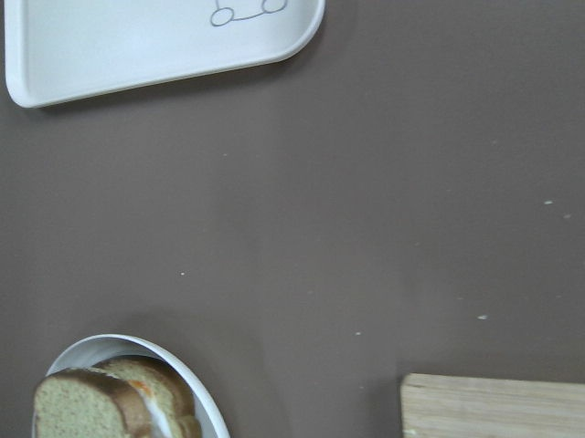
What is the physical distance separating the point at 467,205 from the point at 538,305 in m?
0.06

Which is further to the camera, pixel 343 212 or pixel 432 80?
pixel 343 212

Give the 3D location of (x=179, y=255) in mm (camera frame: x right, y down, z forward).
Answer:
(-87, 29, 322)

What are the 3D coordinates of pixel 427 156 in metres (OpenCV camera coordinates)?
(0.077, -0.036, 0.245)

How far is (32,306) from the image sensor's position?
0.40 meters

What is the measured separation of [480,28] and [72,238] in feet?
1.15

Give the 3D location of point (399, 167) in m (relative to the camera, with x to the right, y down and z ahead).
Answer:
(0.063, -0.030, 0.252)

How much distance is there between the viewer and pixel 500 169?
0.753ft

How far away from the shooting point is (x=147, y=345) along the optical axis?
301 millimetres

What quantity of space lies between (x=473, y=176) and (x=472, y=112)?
36 mm

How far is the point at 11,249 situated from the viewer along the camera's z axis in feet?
1.34

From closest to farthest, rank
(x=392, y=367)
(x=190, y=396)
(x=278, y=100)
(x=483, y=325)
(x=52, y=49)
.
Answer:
(x=483, y=325)
(x=392, y=367)
(x=278, y=100)
(x=190, y=396)
(x=52, y=49)

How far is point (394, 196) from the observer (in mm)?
254

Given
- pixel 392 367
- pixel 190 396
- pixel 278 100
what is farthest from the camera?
pixel 190 396

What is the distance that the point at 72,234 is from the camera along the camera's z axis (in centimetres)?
37.1

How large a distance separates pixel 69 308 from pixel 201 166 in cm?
18.7

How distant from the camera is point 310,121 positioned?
275mm

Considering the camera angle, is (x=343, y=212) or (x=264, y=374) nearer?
(x=343, y=212)

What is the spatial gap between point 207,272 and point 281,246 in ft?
0.21

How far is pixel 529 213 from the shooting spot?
224mm

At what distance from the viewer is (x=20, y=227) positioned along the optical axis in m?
0.40

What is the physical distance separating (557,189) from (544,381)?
0.332 feet
